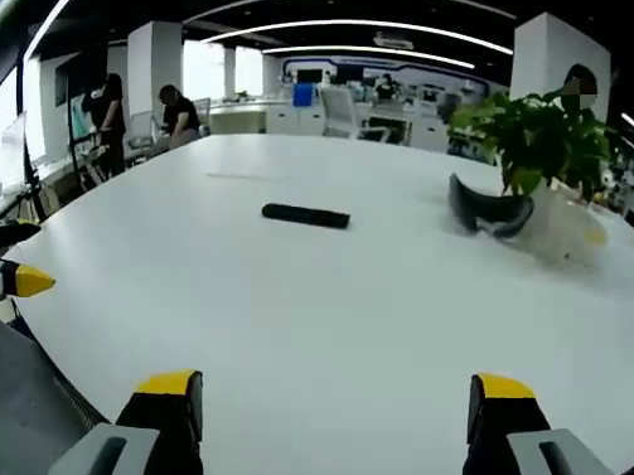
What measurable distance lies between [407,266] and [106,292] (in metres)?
0.417

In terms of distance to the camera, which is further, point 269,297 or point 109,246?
point 109,246

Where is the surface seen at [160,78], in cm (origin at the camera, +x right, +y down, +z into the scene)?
(-241.8, -243.1, 301.1)

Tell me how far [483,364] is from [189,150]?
1124 millimetres

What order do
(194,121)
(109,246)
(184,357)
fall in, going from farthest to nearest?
1. (194,121)
2. (109,246)
3. (184,357)

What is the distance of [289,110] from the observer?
2.636 m

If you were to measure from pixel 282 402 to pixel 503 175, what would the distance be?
1.737 ft

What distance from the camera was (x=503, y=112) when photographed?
1.308ft

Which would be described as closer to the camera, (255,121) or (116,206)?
(116,206)

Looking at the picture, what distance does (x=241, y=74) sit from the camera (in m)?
5.273

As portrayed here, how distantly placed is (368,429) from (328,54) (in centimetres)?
670.5

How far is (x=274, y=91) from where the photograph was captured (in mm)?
5937

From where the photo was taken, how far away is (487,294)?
0.288m

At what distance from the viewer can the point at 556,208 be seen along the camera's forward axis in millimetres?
311

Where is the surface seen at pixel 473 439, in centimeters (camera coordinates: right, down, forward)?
(4.9, 6.5, 5.6)

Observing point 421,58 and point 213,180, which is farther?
point 421,58

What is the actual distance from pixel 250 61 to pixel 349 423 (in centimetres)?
698.5

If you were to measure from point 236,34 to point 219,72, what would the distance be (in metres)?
0.973

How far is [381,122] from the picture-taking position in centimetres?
251.9

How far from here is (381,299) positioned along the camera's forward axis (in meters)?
0.287

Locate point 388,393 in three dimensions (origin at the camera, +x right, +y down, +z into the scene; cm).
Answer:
(5.9, 13.1, 18.9)

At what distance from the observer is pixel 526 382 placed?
17.3 centimetres

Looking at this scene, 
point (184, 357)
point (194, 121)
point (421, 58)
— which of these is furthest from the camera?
point (421, 58)
